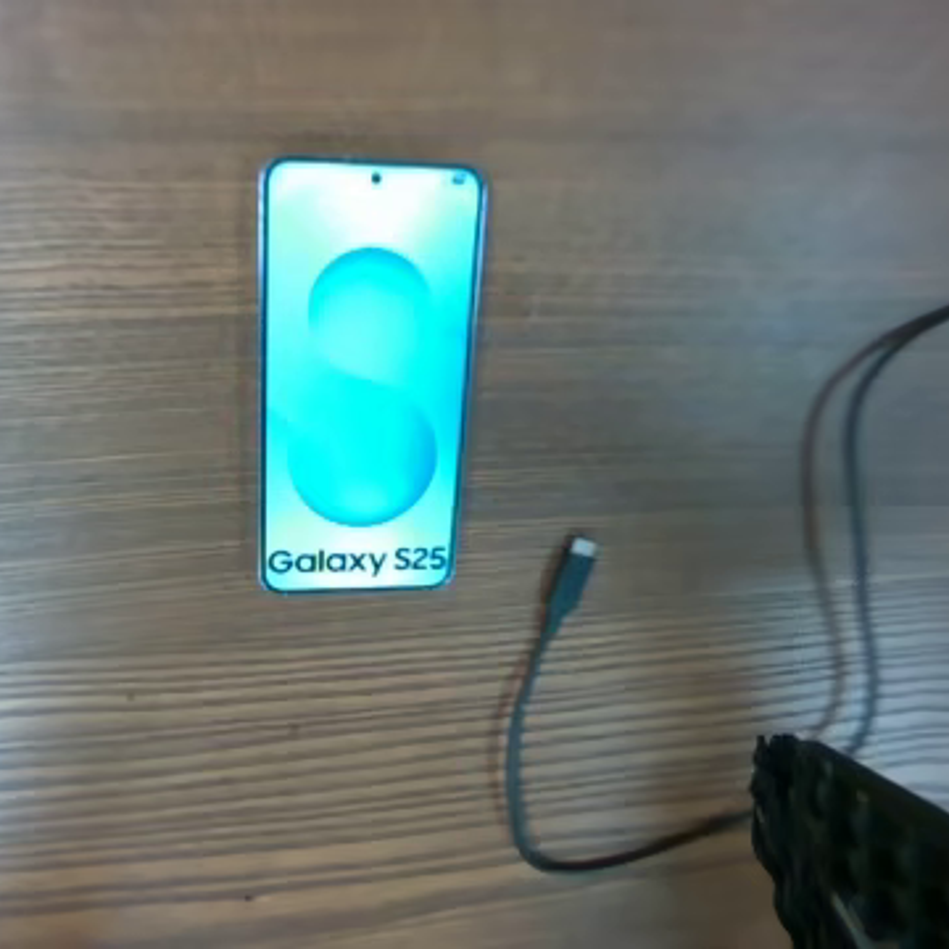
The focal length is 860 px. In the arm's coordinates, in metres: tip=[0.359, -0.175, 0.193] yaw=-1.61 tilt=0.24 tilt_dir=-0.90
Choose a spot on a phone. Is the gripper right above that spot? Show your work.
Phone: at (367, 222)
Where the gripper would land: (261, 402)
Offset right in the image ≈ 0.035 m
Offset up in the image ≈ 0.057 m
Image right, in the arm's axes = (cos(yaw), sin(yaw)) = (cos(-1.61), sin(-1.61)) = (-0.039, -0.999)
Image up, in the arm's axes = (-sin(yaw), cos(yaw)) = (0.999, -0.039)
Move = offset right × image right + offset up × image up = 0.035 × (-0.039, -0.999) + 0.057 × (0.999, -0.039) = (0.056, -0.037) m
Goal = tip + move = (0.359, -0.175) + (0.056, -0.037) = (0.415, -0.212) m
Distance to move = √(0.056² + (-0.037)²) = 0.067 m
Lined up (within 0.02 m)? 0.067 ≥ 0.02, so no
